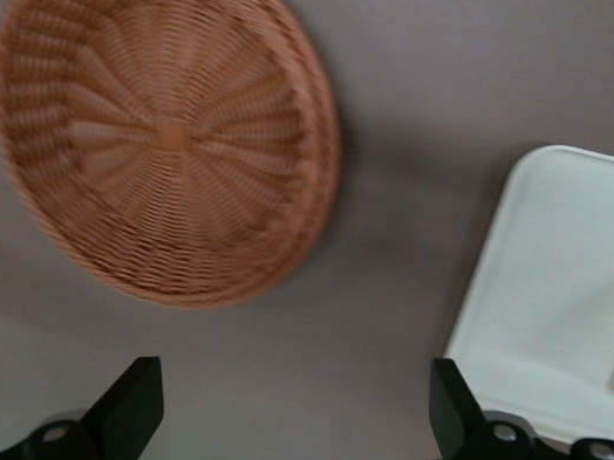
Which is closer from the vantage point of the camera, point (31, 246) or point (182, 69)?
point (182, 69)

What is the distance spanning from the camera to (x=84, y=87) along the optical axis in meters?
0.403

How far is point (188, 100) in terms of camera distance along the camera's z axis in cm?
38.2

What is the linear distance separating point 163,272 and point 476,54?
12.72 inches

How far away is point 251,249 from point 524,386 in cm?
28.3

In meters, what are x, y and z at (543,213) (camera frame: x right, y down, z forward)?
(0.190, -0.013, 0.354)

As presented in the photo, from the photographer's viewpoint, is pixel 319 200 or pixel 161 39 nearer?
pixel 319 200

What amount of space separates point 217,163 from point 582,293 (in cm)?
33.0

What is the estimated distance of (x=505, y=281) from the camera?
0.382 meters

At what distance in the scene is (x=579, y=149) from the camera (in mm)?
329

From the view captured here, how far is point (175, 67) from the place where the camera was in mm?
376

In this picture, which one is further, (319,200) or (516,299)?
(516,299)

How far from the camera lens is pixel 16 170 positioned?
40.0cm

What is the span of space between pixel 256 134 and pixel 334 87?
0.075 m

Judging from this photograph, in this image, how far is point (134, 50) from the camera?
38.0cm

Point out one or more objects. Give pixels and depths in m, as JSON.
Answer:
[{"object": "basket", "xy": [168, 119], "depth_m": 0.393}, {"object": "tray", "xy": [541, 283], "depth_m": 0.375}]

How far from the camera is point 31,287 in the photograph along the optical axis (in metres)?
0.520

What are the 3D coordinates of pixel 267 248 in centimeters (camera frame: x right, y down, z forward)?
(-3.3, 1.6, 39.0)
